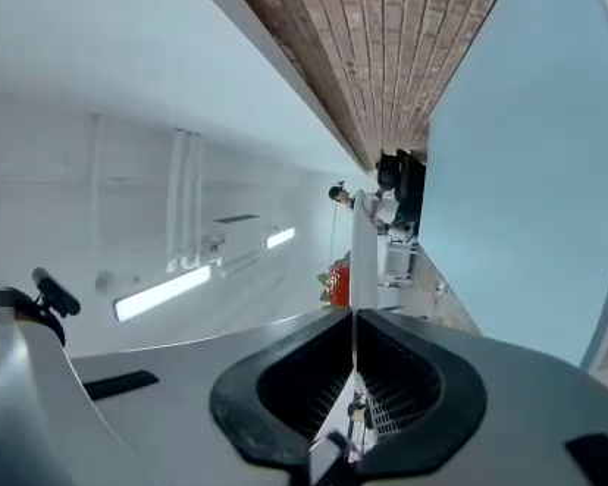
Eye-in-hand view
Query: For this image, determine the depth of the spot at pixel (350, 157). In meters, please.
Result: 2.462 meters
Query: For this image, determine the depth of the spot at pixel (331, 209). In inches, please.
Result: 206.2 inches
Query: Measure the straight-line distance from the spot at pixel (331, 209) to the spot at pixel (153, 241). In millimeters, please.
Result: 3816 millimeters
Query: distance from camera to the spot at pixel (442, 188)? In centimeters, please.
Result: 78.3 centimeters
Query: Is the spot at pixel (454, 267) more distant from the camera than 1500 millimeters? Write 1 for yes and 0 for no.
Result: 0
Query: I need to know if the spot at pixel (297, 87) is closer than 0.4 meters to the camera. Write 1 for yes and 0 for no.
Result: 0
